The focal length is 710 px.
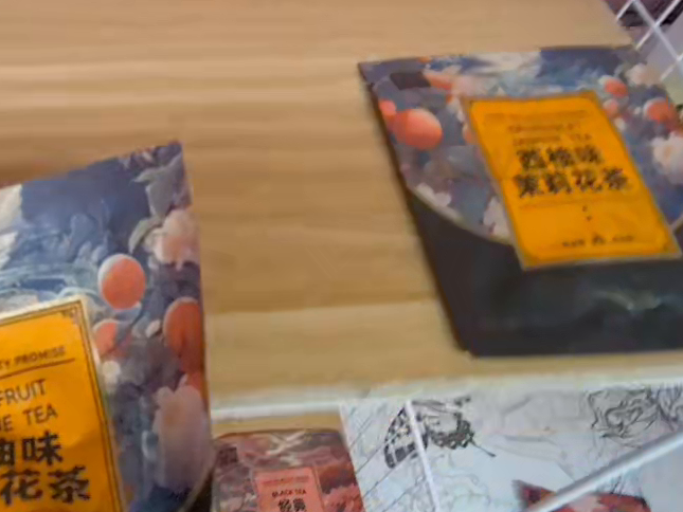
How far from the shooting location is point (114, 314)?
0.10 meters

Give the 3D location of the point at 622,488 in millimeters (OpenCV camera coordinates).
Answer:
(155, 131, 497)

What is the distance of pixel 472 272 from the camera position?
7.27 inches

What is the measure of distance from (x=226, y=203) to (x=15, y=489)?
97mm

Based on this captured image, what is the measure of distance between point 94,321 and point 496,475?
40.1 centimetres

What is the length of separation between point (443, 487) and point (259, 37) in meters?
0.31

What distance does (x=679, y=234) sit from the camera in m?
0.21

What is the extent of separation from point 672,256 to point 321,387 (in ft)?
0.30

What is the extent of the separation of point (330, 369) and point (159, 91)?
0.281 feet

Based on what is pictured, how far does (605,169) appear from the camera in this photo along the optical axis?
0.21m

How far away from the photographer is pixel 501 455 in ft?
1.57

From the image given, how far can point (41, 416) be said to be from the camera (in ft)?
0.32

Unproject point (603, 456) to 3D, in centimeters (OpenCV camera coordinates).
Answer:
(14.8, 11.6, 50.5)

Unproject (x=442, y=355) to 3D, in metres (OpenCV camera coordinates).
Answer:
(0.020, 0.021, 0.173)

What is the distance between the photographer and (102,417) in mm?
100

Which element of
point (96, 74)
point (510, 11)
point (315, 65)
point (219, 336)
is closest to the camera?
point (219, 336)

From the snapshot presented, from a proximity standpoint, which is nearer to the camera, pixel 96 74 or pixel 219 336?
pixel 219 336

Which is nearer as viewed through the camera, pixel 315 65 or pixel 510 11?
pixel 315 65

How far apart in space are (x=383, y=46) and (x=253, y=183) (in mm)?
67

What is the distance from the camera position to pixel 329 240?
181mm

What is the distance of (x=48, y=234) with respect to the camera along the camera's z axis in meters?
0.11

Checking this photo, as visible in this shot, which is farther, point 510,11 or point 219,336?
point 510,11

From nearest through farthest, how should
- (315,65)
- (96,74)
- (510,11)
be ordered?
(96,74)
(315,65)
(510,11)
